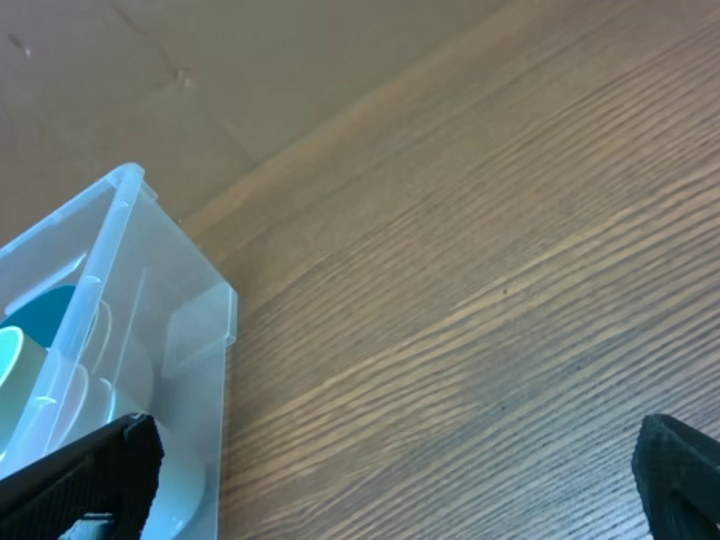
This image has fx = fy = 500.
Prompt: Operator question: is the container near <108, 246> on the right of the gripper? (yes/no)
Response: no

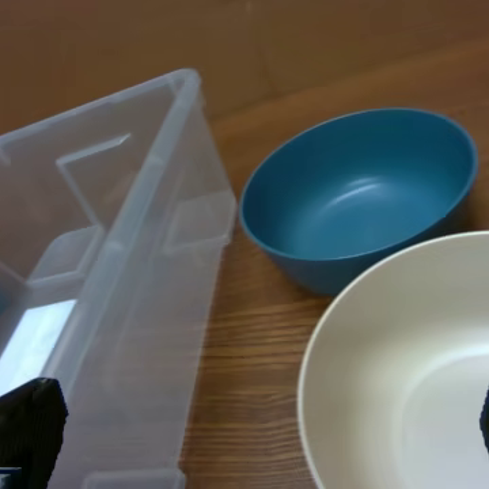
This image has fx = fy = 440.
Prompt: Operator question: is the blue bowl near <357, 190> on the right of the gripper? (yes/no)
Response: yes

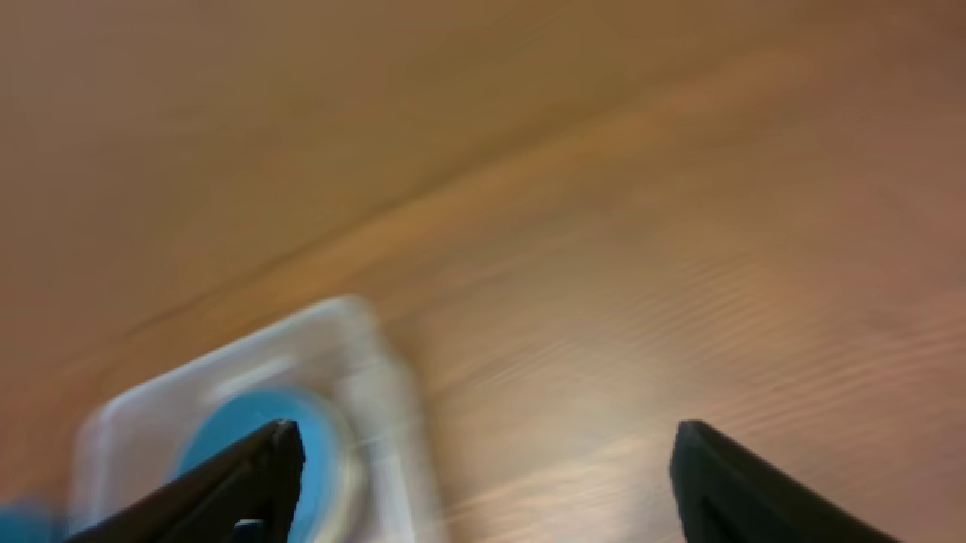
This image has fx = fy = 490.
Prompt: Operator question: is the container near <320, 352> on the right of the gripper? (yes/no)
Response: no

